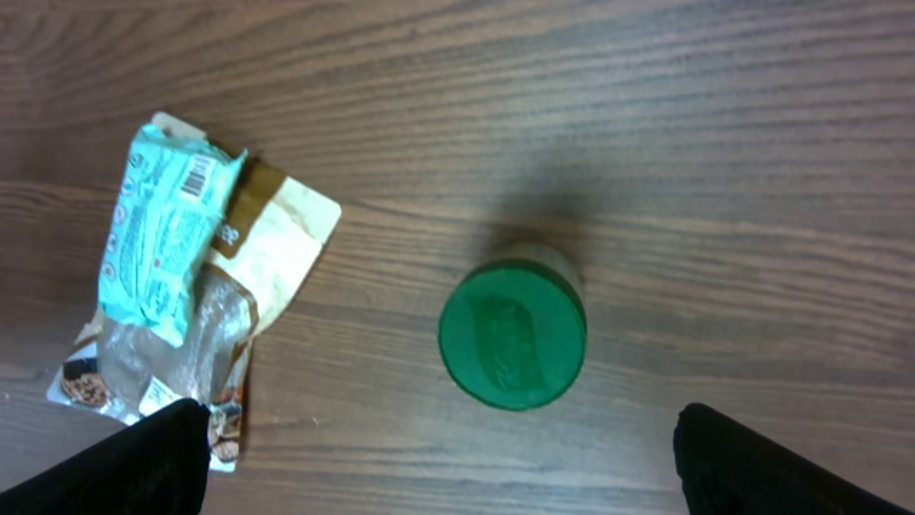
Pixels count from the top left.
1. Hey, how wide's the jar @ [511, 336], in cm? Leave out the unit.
6.3
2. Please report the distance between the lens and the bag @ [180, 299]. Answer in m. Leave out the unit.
0.283
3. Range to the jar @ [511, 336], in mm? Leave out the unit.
200
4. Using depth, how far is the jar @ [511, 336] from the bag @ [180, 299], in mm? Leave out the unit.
209
